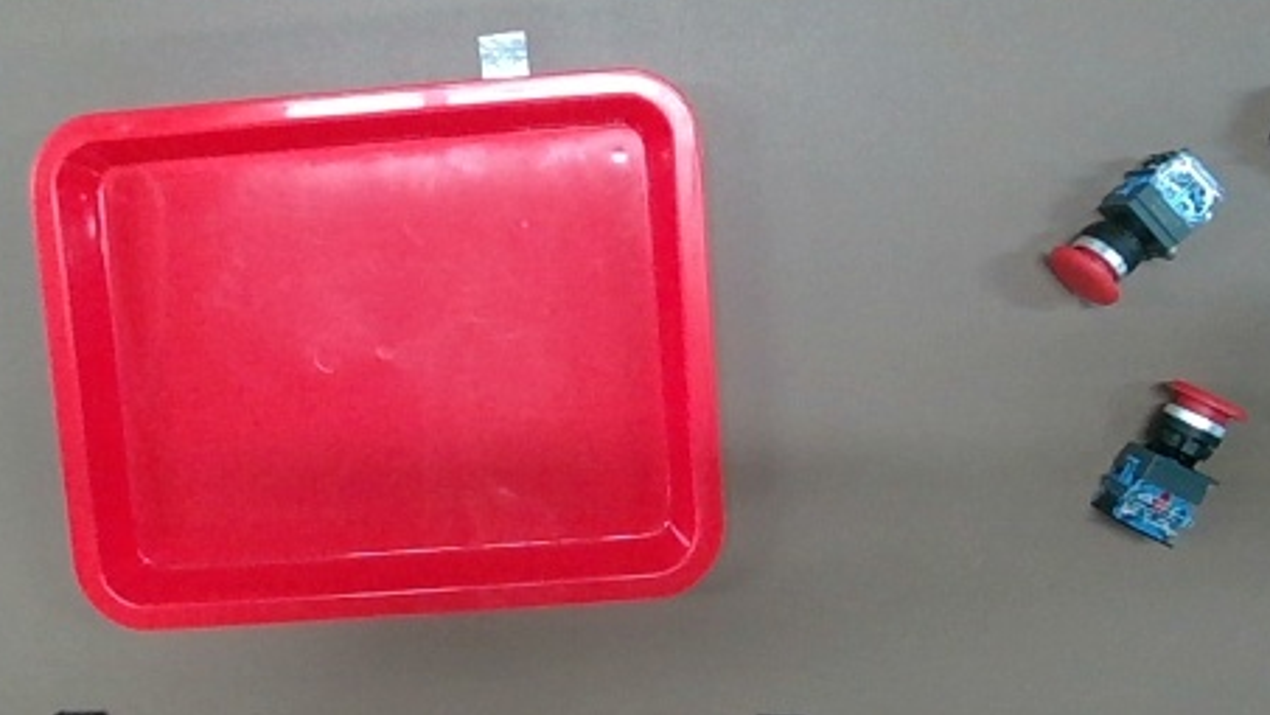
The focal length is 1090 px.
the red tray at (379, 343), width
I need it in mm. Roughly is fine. about 331 millimeters
